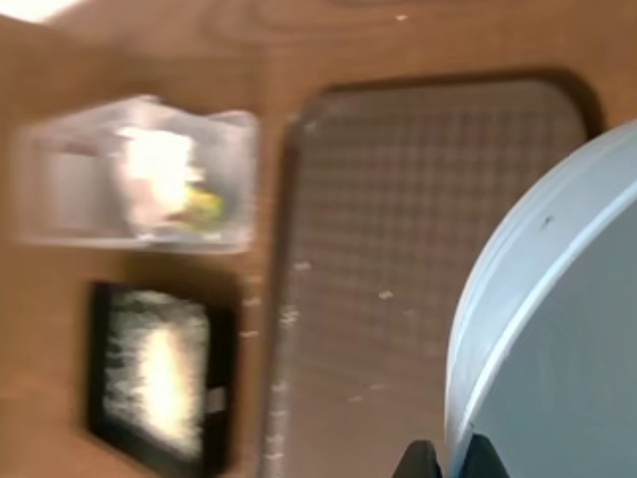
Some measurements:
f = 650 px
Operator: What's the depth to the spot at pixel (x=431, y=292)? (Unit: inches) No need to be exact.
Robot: 18 inches
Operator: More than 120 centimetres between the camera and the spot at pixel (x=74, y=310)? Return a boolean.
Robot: False
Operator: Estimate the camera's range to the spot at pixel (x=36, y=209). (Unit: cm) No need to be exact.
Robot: 82 centimetres
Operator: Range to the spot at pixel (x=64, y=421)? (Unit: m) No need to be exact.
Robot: 0.98 metres
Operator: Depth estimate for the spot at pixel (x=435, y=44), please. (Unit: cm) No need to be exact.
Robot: 48 centimetres
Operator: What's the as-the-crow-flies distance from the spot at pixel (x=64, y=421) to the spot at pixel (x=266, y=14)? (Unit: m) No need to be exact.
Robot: 0.65 metres
